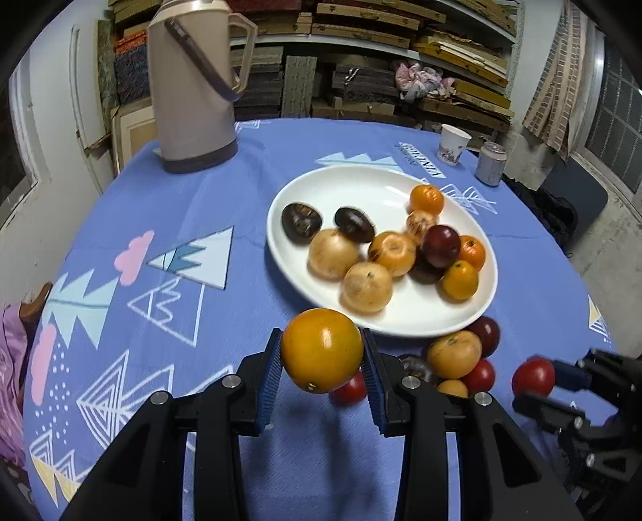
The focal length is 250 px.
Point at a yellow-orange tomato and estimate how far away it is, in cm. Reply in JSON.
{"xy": [322, 350], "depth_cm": 9.5}
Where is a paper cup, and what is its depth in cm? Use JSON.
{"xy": [452, 144], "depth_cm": 43.9}
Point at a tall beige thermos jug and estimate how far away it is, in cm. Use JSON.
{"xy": [192, 85], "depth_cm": 25.8}
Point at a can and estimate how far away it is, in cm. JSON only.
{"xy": [491, 163], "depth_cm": 40.0}
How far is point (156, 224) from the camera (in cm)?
27.6
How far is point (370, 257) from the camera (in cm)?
22.3
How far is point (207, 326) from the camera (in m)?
0.196
